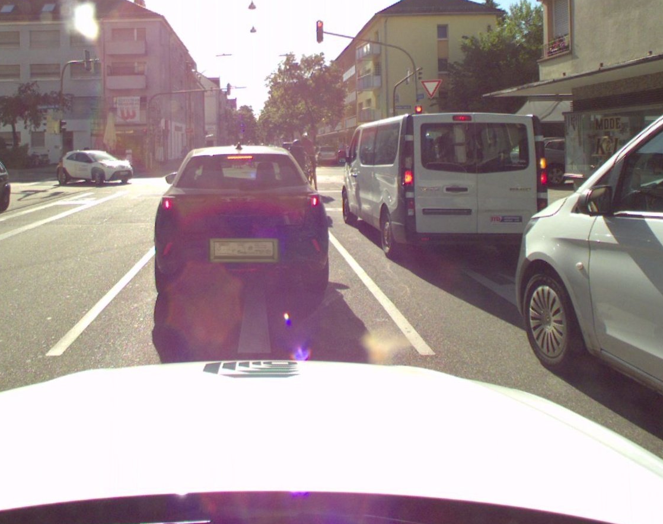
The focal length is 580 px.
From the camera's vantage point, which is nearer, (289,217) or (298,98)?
(289,217)

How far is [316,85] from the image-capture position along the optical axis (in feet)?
171

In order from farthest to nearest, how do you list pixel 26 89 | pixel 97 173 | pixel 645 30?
pixel 26 89
pixel 97 173
pixel 645 30

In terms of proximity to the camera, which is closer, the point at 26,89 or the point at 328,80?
the point at 26,89

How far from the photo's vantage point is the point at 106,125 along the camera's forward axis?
44.5 meters

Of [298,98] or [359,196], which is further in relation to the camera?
[298,98]

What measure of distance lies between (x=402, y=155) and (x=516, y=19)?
47.6 metres

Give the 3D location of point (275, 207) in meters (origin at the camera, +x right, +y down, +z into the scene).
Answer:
(-0.56, -0.52, 5.52)

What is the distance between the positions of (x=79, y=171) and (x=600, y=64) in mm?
20449

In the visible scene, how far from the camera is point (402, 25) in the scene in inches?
1822

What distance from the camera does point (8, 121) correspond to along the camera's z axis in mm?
34824

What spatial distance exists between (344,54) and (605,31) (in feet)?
178

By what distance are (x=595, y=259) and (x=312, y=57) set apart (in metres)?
55.4

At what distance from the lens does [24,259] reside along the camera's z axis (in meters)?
7.75

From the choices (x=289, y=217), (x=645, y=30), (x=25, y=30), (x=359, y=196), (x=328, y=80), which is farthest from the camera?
(x=328, y=80)

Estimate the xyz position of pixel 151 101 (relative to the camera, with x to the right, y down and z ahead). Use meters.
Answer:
(-14.90, -12.82, 44.40)

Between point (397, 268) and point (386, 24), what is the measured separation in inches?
1704

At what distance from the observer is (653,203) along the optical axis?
3.44m

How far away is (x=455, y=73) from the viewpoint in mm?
43721

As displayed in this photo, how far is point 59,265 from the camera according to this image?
288 inches

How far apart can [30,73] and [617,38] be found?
44516 millimetres

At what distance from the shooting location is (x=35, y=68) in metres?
43.1

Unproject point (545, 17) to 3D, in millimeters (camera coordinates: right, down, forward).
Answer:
(5963, -6829, 16345)
